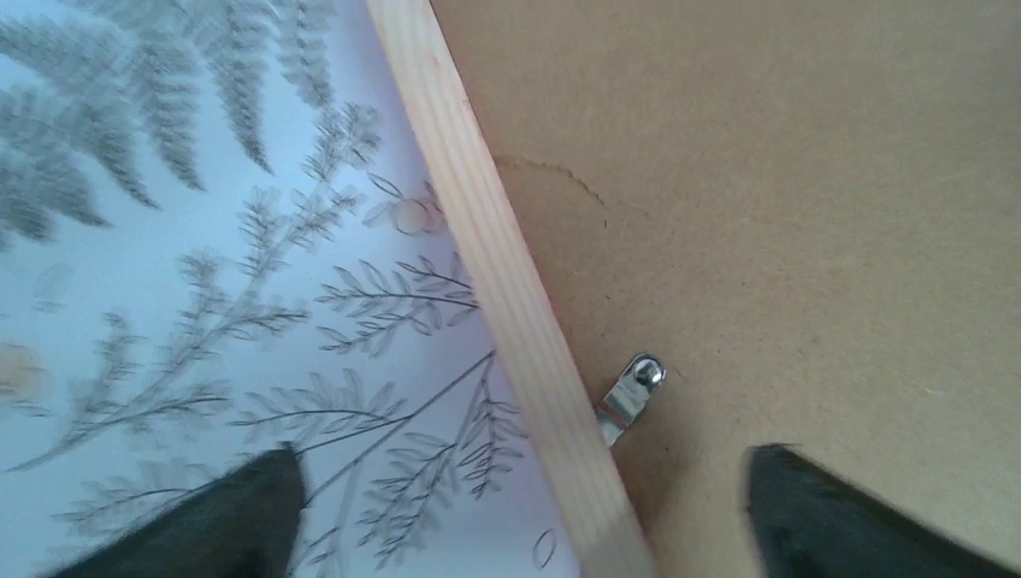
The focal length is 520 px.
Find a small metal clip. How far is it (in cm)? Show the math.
Pixel: (643, 376)
Edges: (602, 432), (657, 357)
Size in pixels = sqrt((657 - 602)^2 + (432 - 357)^2) = 93 px
Actual size: about 2.0 cm
Distance = focal length * actual size / size in pixels = 520 * 2.0 / 93 = 11.2 cm
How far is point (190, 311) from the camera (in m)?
0.128
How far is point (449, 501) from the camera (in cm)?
12.1
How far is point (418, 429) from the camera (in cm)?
12.4
